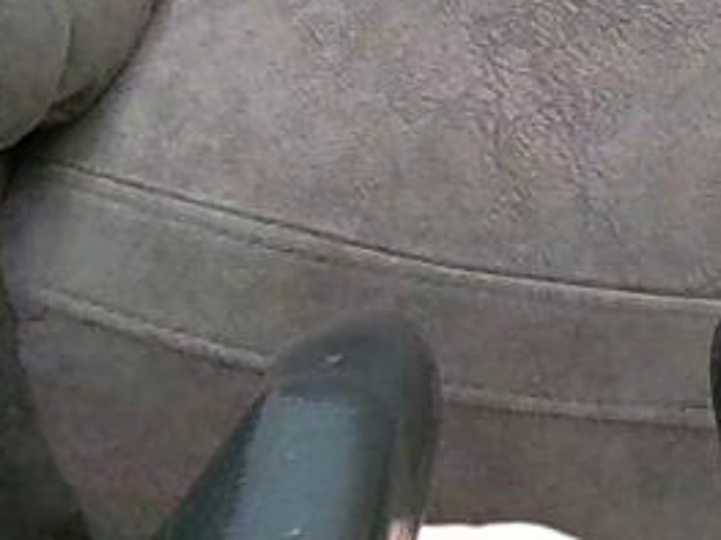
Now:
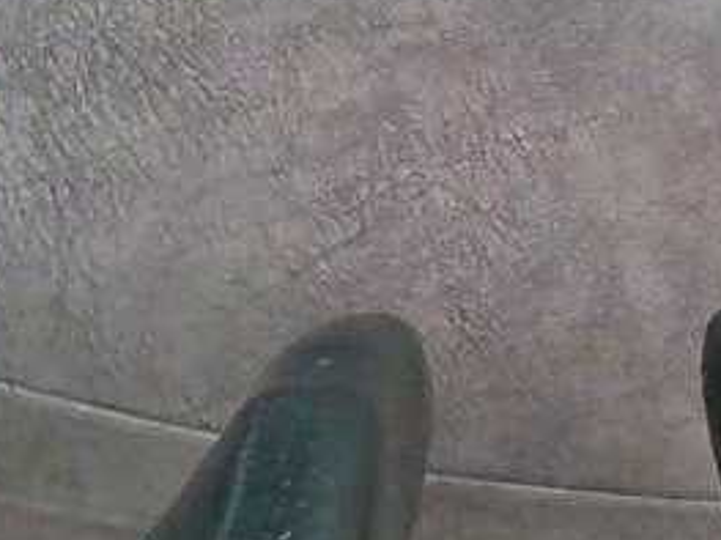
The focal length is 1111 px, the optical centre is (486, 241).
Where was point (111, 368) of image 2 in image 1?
[635, 252]
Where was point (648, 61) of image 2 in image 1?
out of view
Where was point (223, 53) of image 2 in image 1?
out of view
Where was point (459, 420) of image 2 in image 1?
out of view
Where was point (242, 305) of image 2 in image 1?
out of view
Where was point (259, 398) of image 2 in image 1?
on the gripper
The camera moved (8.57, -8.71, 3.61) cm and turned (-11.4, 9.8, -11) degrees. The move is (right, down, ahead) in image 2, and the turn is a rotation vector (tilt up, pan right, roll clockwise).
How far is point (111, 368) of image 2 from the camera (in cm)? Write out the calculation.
Match in image 1: (635, 252)
Lens distortion: small
With the camera's turn undone = (635, 252) rotated by (11.4, -9.8, 11) degrees = (462, 40)
Parallax in x = 462 - 111 = 351 px
Pixels from centre = 462 - 486 = -24 px
Depth = (focal length · move right - pixels from centre · move ahead) / parallax = (1111 · 8.57 - (-24) · 3.61) / 351 = (9521.27 - (-86.64)) / 351 = 9607.91 / 351 = 27.4 cm
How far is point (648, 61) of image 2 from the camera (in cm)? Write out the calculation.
Match in image 1: out of view, so can't triangulate
Depth by eye ≈ 31.3 cm
